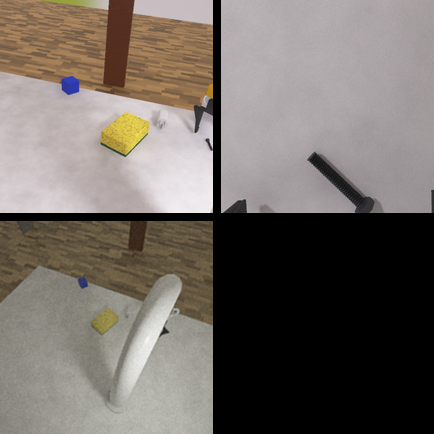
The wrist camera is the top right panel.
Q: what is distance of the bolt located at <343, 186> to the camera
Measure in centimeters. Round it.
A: Approx. 15 cm.
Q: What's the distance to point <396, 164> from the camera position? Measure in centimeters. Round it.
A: Approx. 16 cm.
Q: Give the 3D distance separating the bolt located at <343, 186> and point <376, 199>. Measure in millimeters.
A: Approx. 21 mm.
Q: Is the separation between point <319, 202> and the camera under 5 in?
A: Nope.
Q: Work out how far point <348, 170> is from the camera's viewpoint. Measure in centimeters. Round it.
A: Approx. 16 cm.
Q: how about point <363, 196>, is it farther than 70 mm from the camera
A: Yep.
